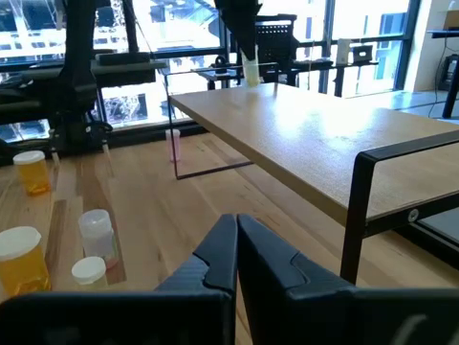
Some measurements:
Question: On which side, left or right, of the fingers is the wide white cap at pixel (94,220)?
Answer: left

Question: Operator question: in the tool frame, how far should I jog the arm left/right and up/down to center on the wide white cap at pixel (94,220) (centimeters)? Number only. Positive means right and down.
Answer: -13.3, 10.5

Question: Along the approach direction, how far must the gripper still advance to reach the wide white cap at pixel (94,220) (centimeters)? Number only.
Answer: 19.0

